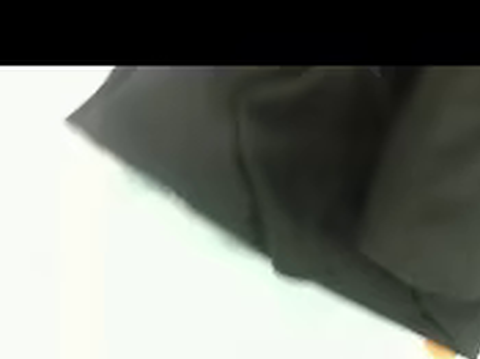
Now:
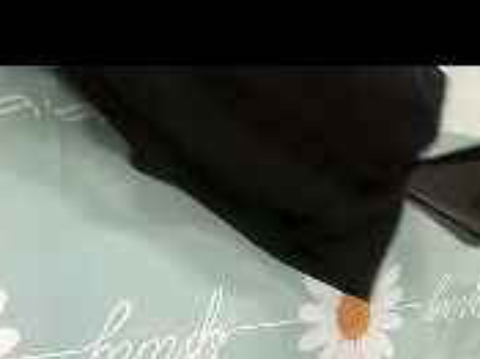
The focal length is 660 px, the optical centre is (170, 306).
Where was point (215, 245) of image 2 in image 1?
[282, 290]
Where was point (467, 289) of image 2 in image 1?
out of view
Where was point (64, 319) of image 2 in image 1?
out of view
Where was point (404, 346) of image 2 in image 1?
out of view
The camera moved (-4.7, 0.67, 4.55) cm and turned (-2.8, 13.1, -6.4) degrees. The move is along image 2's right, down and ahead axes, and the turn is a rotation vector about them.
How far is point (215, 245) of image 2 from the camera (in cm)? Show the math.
In image 1: (282, 290)
Lens distortion: small
With the camera's turn undone = (282, 290) rotated by (2.8, -13.1, 6.4) degrees = (133, 262)
Shift in x = 133 - 215 = -82 px
Pixels from centre = 133 - 170 = -37 px
Depth = (focal length · move right - pixels from centre · move ahead) / shift = (660 · (-4.7) - (-37) · 4.55) / (-82) = (-3102 - (-168.35)) / (-82) = -2933.65 / (-82) = 35.8 cm
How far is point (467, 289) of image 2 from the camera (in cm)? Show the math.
In image 1: out of view, so can't triangulate
Estimated depth ≈ 53.9 cm
